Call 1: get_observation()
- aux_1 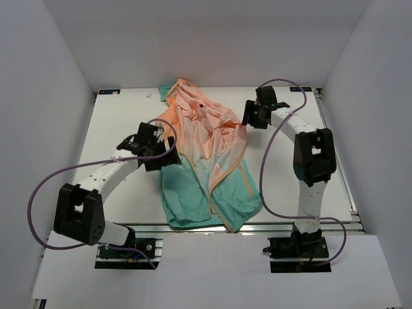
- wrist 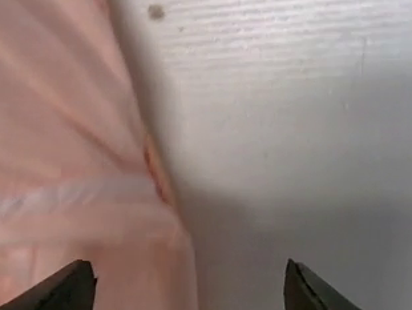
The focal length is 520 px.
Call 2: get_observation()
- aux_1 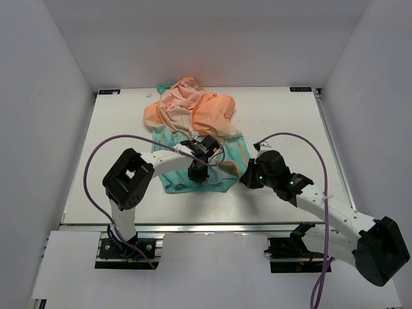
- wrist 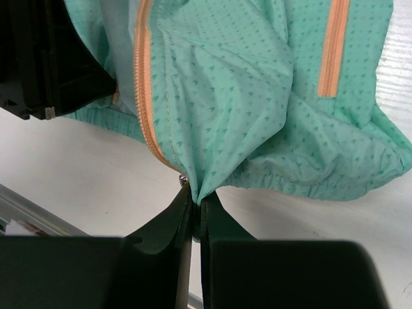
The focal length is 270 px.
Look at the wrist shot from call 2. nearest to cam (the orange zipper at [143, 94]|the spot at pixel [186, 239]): The spot at pixel [186, 239].
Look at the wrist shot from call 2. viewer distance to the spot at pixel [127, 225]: 11.2 inches.
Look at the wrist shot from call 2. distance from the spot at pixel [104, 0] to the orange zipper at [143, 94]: 5.9 inches.
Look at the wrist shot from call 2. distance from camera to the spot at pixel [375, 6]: 7.0 inches.
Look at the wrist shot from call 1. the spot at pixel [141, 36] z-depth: 7.9 inches.
